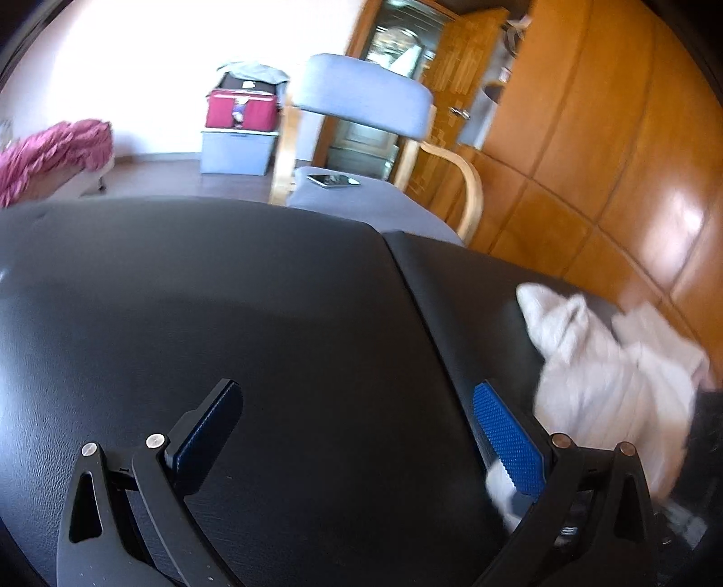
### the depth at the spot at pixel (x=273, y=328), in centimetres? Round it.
19 cm

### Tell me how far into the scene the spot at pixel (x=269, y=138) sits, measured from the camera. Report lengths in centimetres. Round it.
162 cm

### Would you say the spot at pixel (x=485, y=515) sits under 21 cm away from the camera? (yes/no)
yes

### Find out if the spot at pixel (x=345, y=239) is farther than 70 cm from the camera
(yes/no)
no

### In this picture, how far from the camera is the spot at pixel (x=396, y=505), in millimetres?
122 mm

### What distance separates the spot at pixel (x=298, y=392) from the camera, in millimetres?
160 mm

